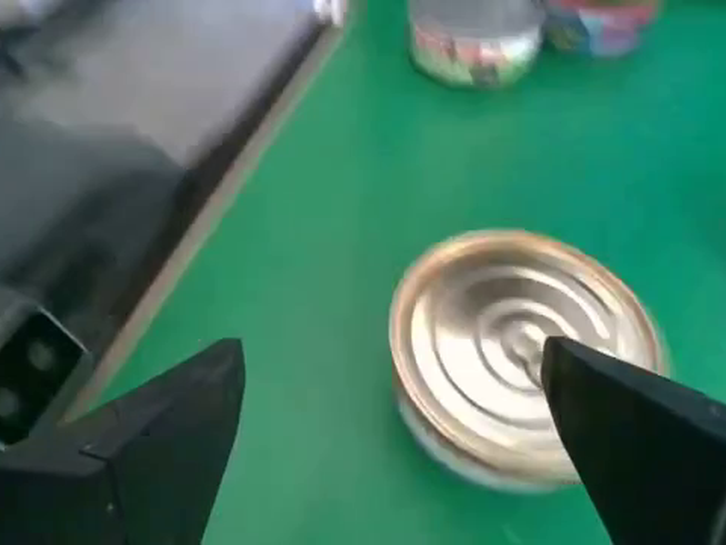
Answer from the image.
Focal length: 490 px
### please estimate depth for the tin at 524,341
Roughly 15.5 cm.

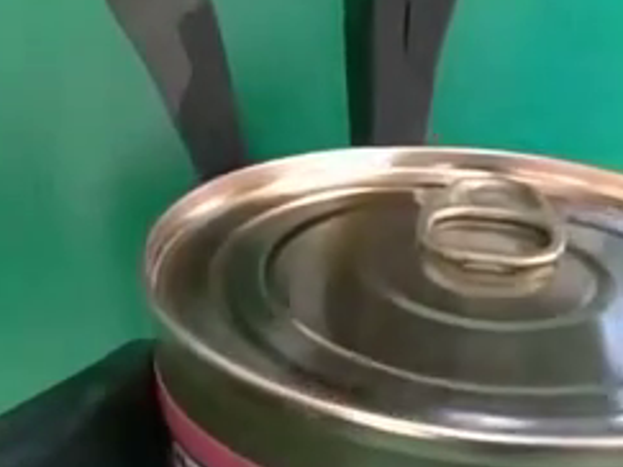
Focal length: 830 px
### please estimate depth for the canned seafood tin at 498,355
Roughly 7.9 cm.

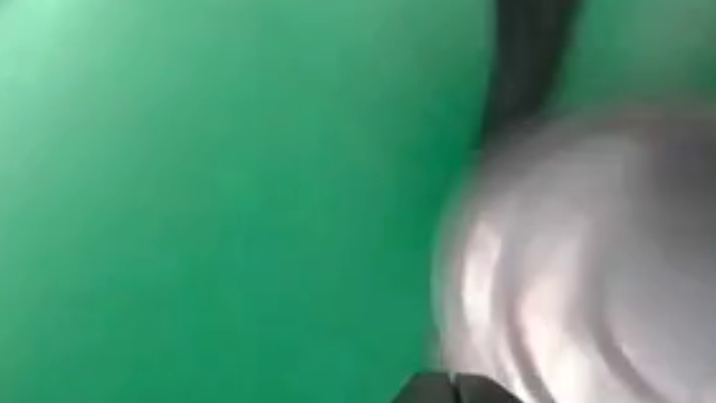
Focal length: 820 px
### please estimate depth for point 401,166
Roughly 18.0 cm.

